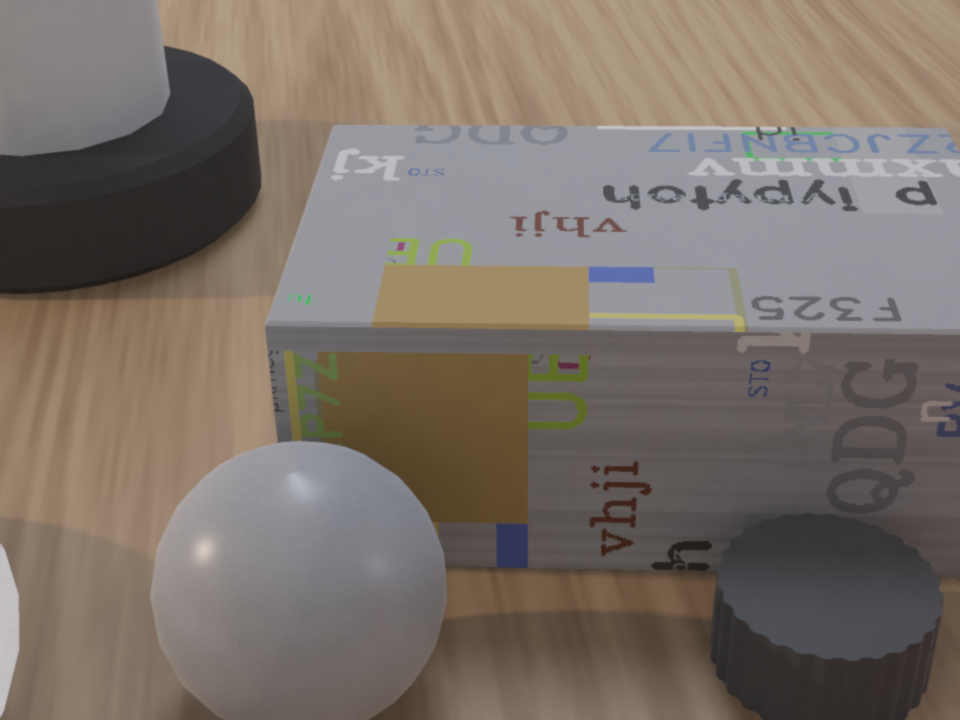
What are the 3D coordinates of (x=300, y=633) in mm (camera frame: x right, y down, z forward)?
(-31, 48, 256)

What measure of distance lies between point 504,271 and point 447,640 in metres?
0.080

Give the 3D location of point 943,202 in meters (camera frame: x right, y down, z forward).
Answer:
(0.108, -0.037, 0.339)

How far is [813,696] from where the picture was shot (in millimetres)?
282

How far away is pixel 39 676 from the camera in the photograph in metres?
0.304

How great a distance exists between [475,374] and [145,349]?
0.145 m

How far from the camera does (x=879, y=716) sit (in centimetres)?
28.6

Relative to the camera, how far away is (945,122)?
1.767 feet

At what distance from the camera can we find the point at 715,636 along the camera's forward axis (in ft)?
0.985

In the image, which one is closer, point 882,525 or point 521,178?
point 882,525

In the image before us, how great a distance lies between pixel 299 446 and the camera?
278 millimetres

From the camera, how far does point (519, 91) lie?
571 millimetres

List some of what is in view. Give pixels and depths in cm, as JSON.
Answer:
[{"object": "cap", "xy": [824, 620], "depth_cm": 28.4}]

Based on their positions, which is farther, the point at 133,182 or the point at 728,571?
the point at 133,182

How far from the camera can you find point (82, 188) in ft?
1.397

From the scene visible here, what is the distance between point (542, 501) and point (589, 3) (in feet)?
1.282

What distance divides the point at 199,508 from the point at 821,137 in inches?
7.56

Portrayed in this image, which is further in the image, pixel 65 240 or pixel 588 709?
pixel 65 240
